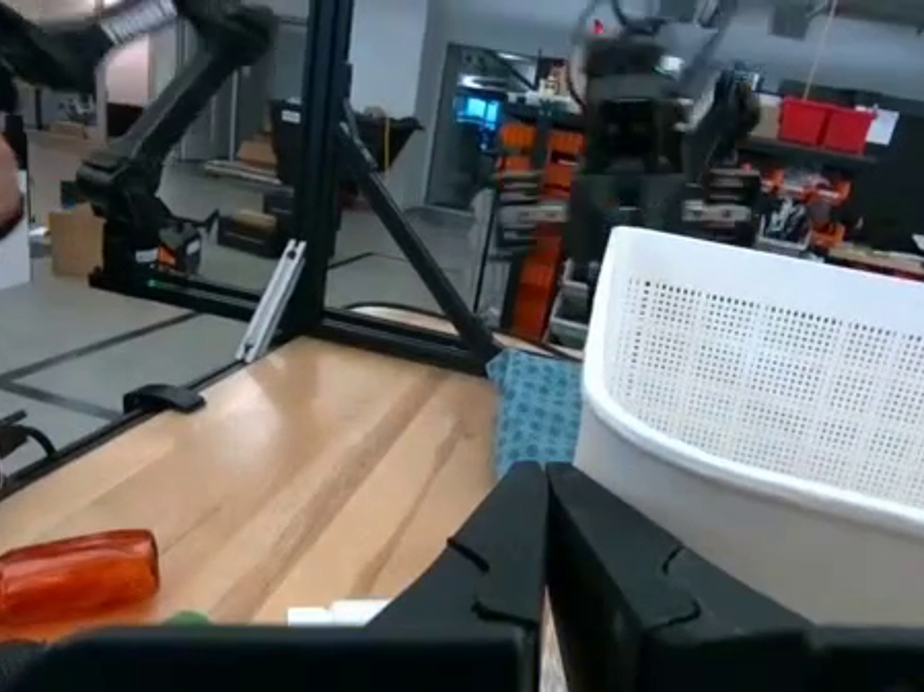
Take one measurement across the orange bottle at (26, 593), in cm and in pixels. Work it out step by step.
Physical size: about 3.5 cm
Opposite edges: (18, 549), (32, 622)
Size in the image = sqrt((32 - 18)^2 + (622 - 549)^2) = 74 px
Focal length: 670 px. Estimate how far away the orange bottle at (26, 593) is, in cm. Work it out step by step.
Distance = focal length * physical size / size in the image = 670 * 3.5 / 74 = 31.7 cm
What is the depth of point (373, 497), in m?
0.474
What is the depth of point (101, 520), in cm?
40.2
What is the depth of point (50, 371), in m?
2.495
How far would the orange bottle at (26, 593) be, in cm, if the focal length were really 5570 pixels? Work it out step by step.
Distance = focal length * physical size / size in the image = 5570 * 3.5 / 74 = 263.4 cm
